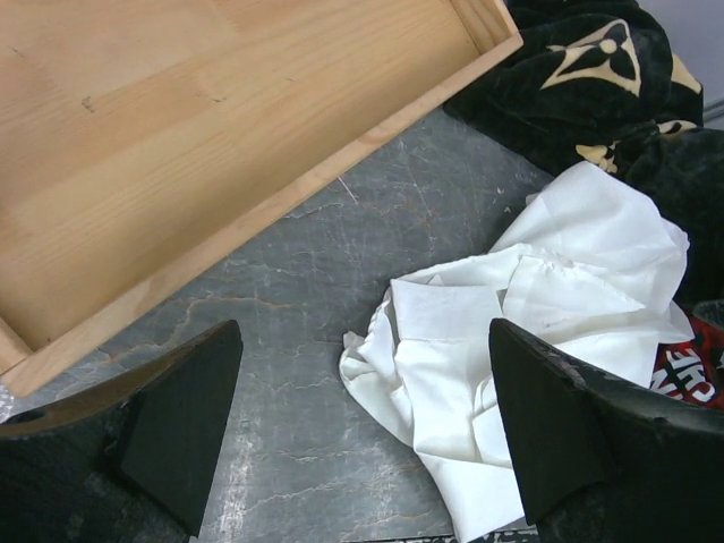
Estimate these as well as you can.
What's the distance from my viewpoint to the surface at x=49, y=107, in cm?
roughly 29.3 centimeters

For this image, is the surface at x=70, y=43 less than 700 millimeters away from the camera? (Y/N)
Y

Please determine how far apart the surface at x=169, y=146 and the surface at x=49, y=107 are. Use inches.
roughly 3.0 inches

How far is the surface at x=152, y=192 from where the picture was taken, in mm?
roughly 318 millimeters

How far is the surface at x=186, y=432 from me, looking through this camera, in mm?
roughly 104 millimeters

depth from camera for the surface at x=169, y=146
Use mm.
roughly 329 millimeters

